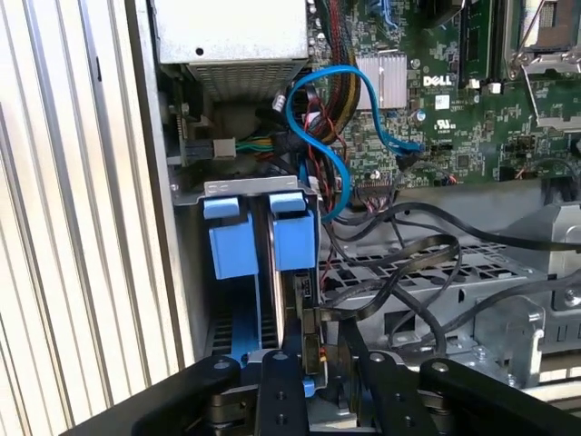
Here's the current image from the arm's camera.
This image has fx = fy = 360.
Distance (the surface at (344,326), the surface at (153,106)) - 12 cm
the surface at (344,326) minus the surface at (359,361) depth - 4 cm
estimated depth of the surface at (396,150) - 32 cm
